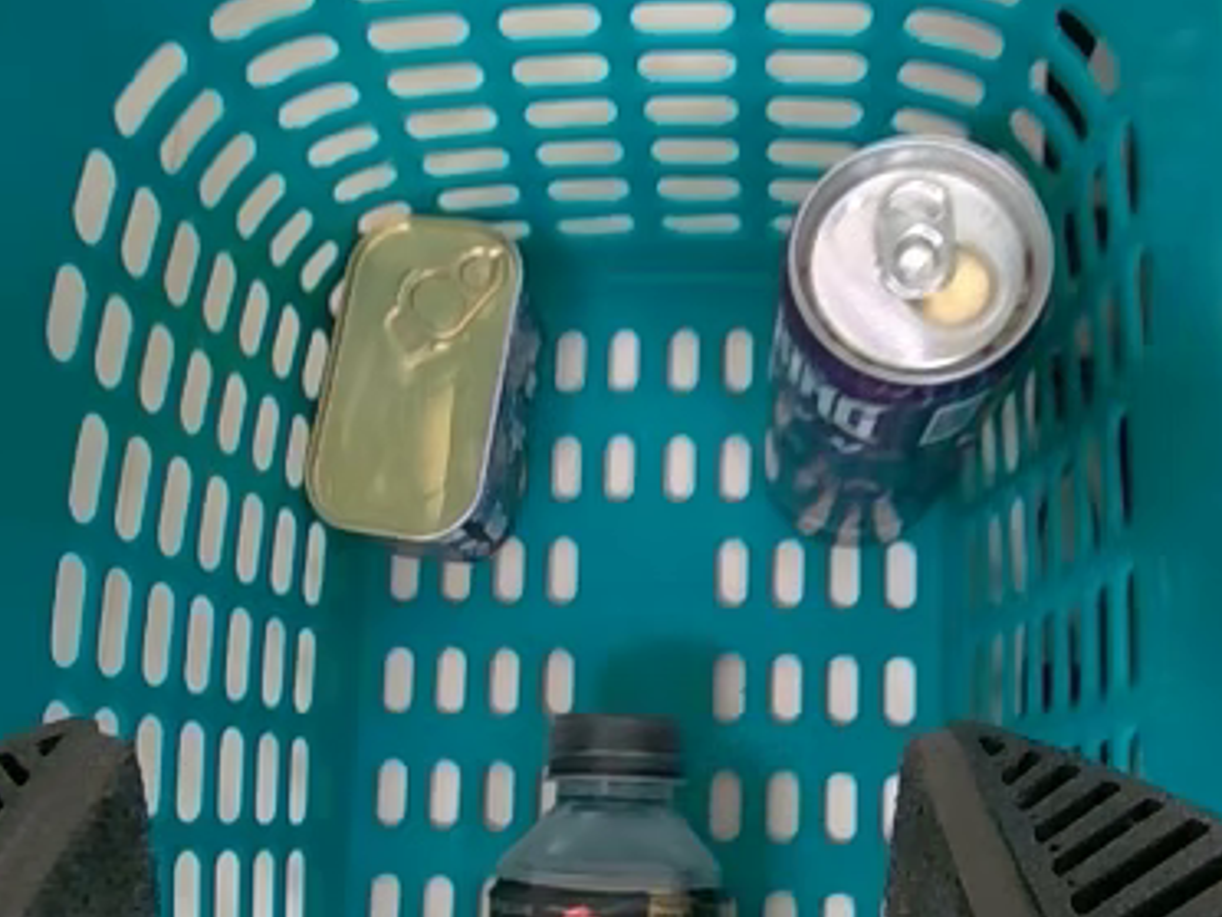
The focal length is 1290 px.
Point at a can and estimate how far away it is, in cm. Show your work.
Position in the image: (918, 264)
Endpoints: (779, 322), (1020, 356)
Apparent size = sqrt((1020 - 779)^2 + (356 - 322)^2) = 243 px
Actual size ≈ 5.1 cm
Depth = focal length * actual size / apparent size = 1290 * 5.1 / 243 = 27.1 cm
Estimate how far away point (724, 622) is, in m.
0.415
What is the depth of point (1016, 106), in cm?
31.4
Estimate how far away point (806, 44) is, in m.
0.325
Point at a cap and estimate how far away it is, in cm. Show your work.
Position in the image: (589, 744)
Endpoints: (550, 743), (678, 747)
Apparent size = sqrt((678 - 550)^2 + (747 - 743)^2) = 128 px
Actual size ≈ 3.6 cm
Depth = focal length * actual size / apparent size = 1290 * 3.6 / 128 = 36.3 cm
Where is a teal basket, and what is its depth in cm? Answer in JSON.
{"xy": [188, 77], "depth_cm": 31.5}
